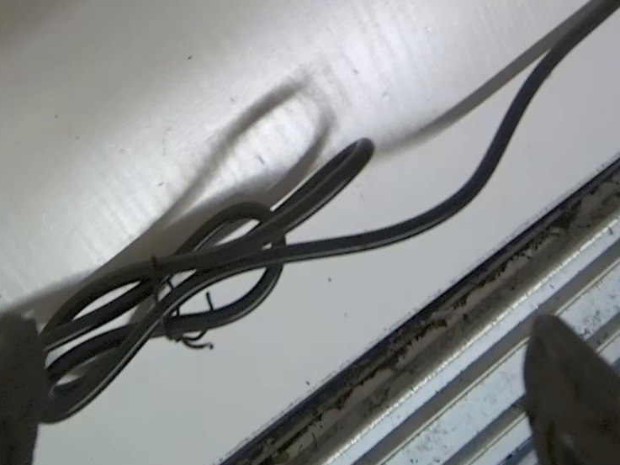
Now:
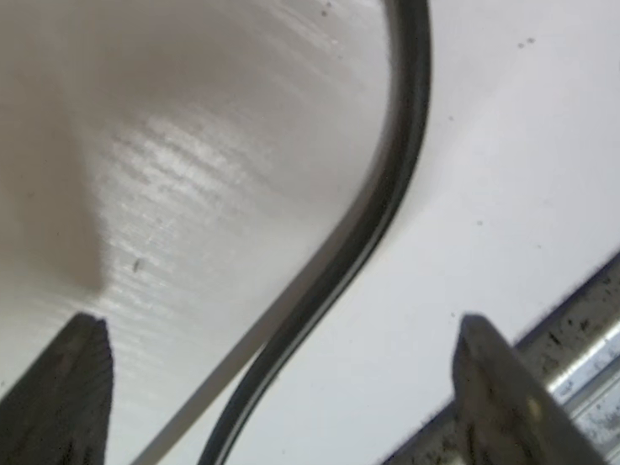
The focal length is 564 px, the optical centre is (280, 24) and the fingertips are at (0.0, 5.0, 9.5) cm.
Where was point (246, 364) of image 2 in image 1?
[537, 59]
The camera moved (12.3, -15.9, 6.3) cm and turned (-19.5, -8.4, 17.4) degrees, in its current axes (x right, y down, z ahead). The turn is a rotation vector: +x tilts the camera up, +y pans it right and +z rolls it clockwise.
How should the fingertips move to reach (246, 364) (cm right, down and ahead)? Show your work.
In image 1: (537, 59)
Lens distortion: small
With the camera's turn undone = (537, 59) rotated by (19.5, 8.4, -17.4) degrees = (633, -247)
Disparity in y = -247 − 364 = -611 px
Pixels from centre = -247 − 24 = -271 px
Depth = (focal length × move down − pixels from centre × move ahead) ÷ disparity = (564 × (-15.9) − (-271) × 6.3) ÷ (-611) = (-8967.6 − (-1707.3)) ÷ (-611) = -7260.3 ÷ (-611) = 11.9 cm
Right of the camera ≈ -0.7 cm
Down from the camera ≈ 6.7 cm
From the fingertips = (right, down, depth) − fingertips = (-0.7, 6.7, 11.9) − (0.0, 5.0, 9.5) = (-0.7, 1.7, 2.4) cm
Would closing now pinch that exact spot? no
